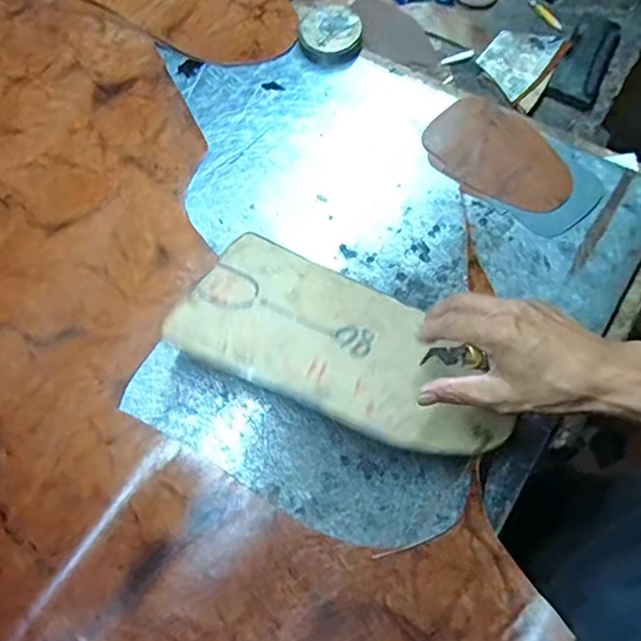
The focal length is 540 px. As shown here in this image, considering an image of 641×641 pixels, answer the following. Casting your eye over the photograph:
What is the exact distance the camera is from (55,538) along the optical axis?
1.436ft

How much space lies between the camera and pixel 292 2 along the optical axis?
0.697 metres

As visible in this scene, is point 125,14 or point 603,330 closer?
point 603,330

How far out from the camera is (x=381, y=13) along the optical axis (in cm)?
69.5

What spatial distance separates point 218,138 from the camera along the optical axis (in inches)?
23.93

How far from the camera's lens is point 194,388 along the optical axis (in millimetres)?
509

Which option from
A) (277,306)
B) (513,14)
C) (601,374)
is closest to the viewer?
(601,374)

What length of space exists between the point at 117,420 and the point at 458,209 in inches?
15.76

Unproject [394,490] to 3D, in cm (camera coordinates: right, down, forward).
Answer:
(6.3, 14.6, 48.1)

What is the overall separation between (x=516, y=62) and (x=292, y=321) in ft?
1.457

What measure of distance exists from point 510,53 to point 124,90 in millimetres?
476

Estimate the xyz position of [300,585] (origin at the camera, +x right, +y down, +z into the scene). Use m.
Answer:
(-0.017, 0.214, 0.452)

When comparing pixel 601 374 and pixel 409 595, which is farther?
pixel 409 595

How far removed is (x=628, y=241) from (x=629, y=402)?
0.824ft

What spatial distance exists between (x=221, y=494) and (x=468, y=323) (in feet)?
0.836

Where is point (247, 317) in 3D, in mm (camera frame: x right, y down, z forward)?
(-67, -3, 489)

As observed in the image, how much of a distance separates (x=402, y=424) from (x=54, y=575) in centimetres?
29.8

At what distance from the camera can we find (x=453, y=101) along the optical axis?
24.47 inches

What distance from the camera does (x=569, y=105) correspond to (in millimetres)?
650

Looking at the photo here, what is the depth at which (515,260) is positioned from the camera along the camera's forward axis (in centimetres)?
55.3

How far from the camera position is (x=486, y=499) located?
474 mm

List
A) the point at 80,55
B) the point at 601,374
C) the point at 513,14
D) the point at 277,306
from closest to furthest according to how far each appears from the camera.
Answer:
the point at 601,374, the point at 277,306, the point at 80,55, the point at 513,14

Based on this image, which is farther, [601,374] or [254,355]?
[254,355]
